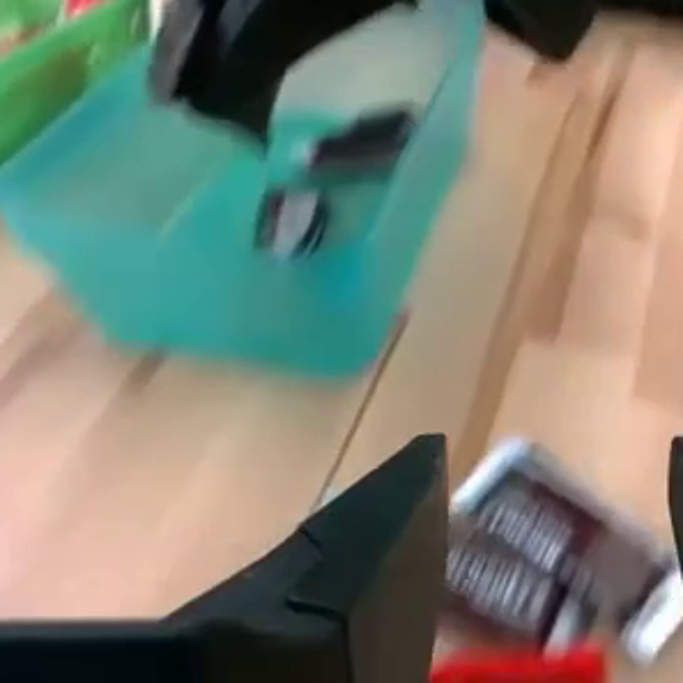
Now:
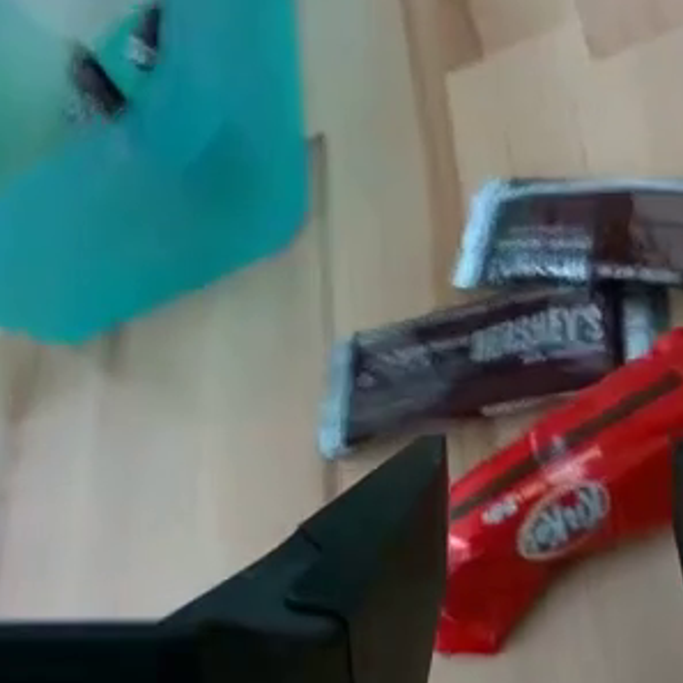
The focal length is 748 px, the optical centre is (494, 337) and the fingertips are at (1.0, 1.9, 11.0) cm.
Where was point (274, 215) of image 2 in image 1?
[349, 349]
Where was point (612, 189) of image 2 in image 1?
[594, 514]
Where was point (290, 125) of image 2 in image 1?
[395, 291]
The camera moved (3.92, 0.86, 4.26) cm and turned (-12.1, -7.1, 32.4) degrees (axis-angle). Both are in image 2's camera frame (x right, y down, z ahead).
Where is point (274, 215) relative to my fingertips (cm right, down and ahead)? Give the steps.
Match in image 1: (349, 349)
Lens distortion: small
Corrected for the turn = (349, 349) rotated by (12.1, 7.1, -32.4) degrees = (423, 249)
Parallax in x = 423 − 274 = 149 px
Pixels from centre = 423 − 494 = -71 px
Depth = (focal length × move right − pixels from centre × move ahead) / parallax = (748 × 3.92 − (-71) × 4.26) / 149 = (2932.16 − (-302.46)) / 149 = 3234.62 / 149 = 21.7 cm
Right of the camera = (x − centre x) × depth / focal length = (274 − 494) × 21.7 / 748 = -6.4 cm
Down from the camera = (y − centre y) × depth / focal length = (215 − 337) × 21.7 / 748 = -3.5 cm
Offset = (right, down, depth) − fingertips = (-6.4, -3.5, 21.7) − (1.0, 1.9, 11.0) = (-7.4, -5.4, 10.7) cm
Between the fingers? no
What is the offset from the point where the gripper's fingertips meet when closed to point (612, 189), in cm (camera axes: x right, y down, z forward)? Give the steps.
Match in image 1: (594, 514)
Lens distortion: small
Corrected for the turn = (594, 514) rotated by (12.1, 7.1, -32.4) degrees = (721, 256)
Parallax in x = 721 − 612 = 109 px
Pixels from centre = 721 − 494 = 227 px
Depth = (focal length × move right − pixels from centre × move ahead) / parallax = (748 × 3.92 − 227 × 4.26) / 109 = (2932.16 − 967.02) / 109 = 1965.14 / 109 = 18.0 cm
Right of the camera = (x − centre x) × depth / focal length = (612 − 494) × 18.0 / 748 = 2.8 cm
Down from the camera = (y − centre y) × depth / focal length = (189 − 337) × 18.0 / 748 = -3.6 cm
Offset = (right, down, depth) − fingertips = (2.8, -3.6, 18.0) − (1.0, 1.9, 11.0) = (1.8, -5.5, 7.0) cm
Between the fingers? no
